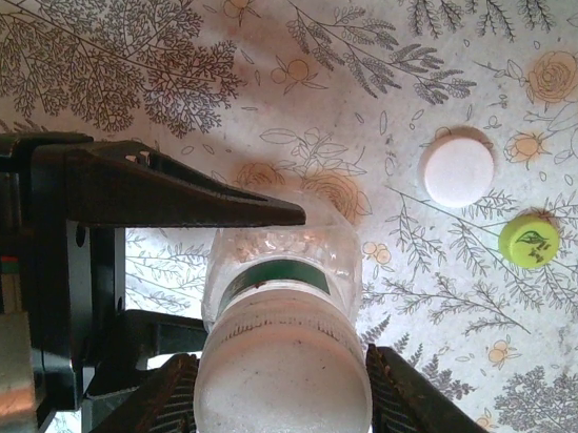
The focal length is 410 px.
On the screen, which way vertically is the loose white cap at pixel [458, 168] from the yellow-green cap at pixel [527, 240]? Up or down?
up
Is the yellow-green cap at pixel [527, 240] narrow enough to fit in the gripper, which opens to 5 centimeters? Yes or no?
yes
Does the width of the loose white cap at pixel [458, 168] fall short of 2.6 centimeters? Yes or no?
no
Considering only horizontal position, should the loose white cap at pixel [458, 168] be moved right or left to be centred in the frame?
left
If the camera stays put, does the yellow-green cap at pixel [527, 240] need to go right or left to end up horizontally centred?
left
